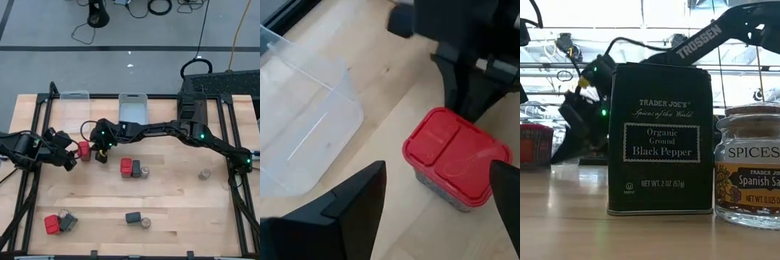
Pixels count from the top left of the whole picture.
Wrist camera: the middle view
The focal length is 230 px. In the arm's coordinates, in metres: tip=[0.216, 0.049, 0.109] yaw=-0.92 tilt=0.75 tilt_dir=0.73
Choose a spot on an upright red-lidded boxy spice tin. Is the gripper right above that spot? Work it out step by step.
Upright red-lidded boxy spice tin: pixel (455, 167)
Where the gripper would land: (435, 187)
Offset right in the picture ≈ 0.014 m
Offset up in the picture ≈ 0.012 m
Picture right, in the arm's axes = (cos(yaw), sin(yaw)) = (cos(-0.92), sin(-0.92)) = (0.606, -0.796)
Picture up, in the arm's axes = (-sin(yaw), cos(yaw)) = (0.796, 0.606)
Move = offset right · picture right + offset up · picture up = 0.014 · (0.606, -0.796) + 0.012 · (0.796, 0.606) = (0.018, -0.004) m
New position = tip + move = (0.216, 0.049) + (0.018, -0.004) = (0.234, 0.045) m
Length of the move = √(0.018² + (-0.004)²) = 0.018 m
Lined up (within 0.02 m)? 0.018 < 0.02, so yes
